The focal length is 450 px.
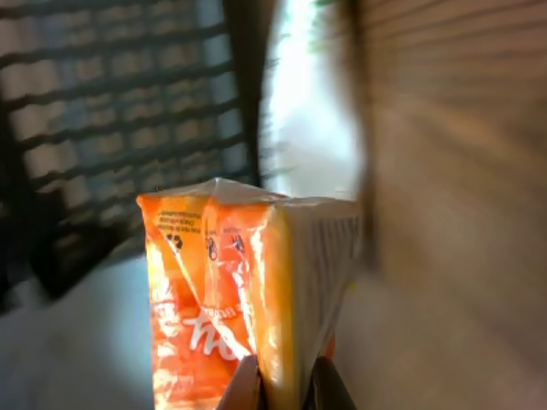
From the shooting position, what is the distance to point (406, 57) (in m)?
0.174

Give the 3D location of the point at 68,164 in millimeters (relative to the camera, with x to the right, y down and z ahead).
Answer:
(-194, -38, 431)

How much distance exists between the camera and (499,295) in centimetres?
14.7

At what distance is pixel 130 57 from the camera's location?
42.0cm

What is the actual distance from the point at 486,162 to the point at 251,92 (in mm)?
353

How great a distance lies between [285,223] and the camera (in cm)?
8.5

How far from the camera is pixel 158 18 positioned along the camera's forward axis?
419 mm

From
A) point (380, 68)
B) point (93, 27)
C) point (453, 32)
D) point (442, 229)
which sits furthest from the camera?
point (93, 27)

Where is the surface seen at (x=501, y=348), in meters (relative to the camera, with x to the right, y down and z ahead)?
(0.079, 0.049, 0.150)

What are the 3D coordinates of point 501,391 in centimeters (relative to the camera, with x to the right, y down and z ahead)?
(8.2, 6.6, 15.5)

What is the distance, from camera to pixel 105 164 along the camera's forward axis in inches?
17.35

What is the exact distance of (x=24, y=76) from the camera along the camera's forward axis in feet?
1.320

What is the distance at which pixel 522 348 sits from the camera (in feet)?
0.459

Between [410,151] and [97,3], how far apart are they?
1.111 ft

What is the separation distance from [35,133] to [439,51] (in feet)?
1.245

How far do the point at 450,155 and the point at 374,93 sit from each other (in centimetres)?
6.1

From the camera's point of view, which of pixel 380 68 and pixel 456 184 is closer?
pixel 456 184

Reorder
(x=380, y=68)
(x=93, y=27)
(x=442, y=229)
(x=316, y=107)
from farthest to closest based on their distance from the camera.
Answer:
(x=93, y=27)
(x=316, y=107)
(x=380, y=68)
(x=442, y=229)

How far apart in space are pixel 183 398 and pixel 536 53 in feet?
0.420

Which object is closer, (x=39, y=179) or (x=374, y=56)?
(x=374, y=56)

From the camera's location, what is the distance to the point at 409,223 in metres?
0.198

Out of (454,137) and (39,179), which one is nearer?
(454,137)

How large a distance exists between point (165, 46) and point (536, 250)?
15.13 inches
